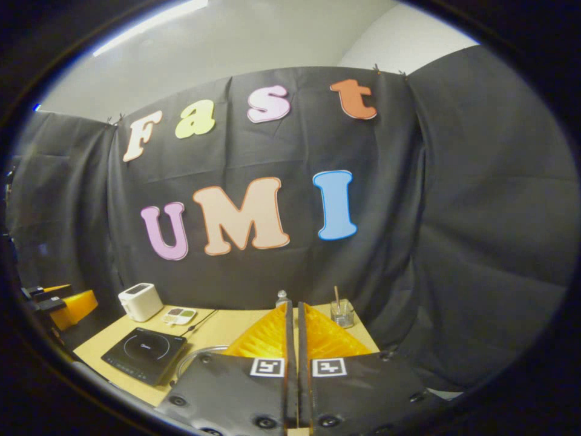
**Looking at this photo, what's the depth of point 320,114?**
0.745 meters

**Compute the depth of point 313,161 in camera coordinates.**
0.775 meters

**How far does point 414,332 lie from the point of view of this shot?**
0.699 meters

